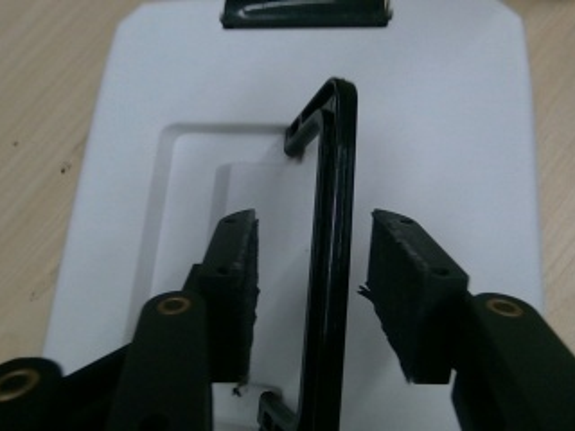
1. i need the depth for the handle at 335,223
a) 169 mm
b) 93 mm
b
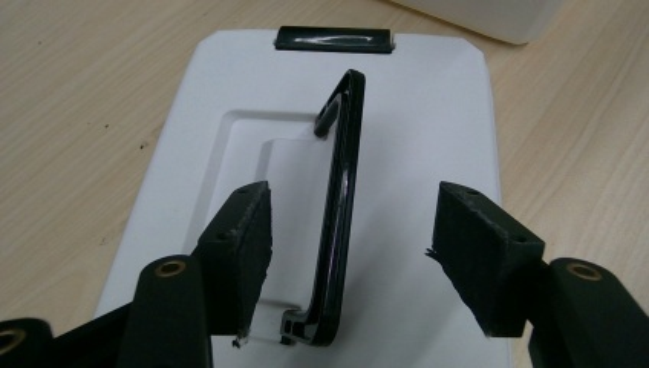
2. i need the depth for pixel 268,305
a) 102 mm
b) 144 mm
b
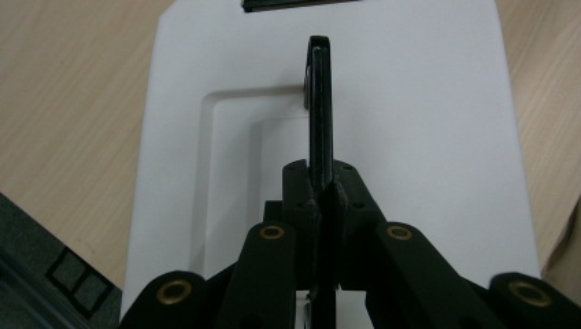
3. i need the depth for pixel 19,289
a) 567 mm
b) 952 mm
b
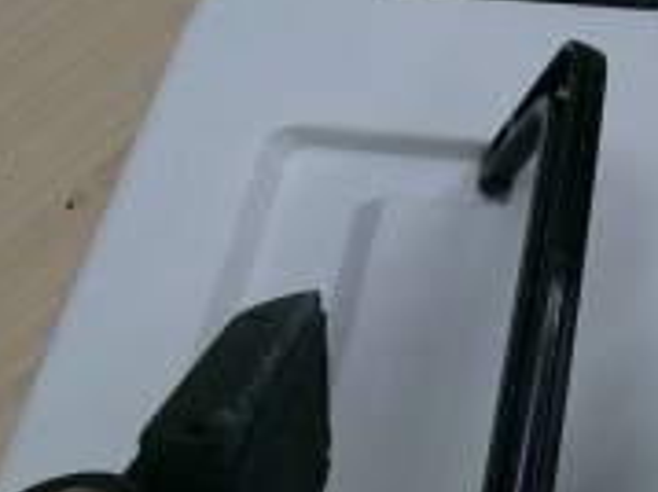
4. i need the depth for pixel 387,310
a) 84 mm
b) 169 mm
b
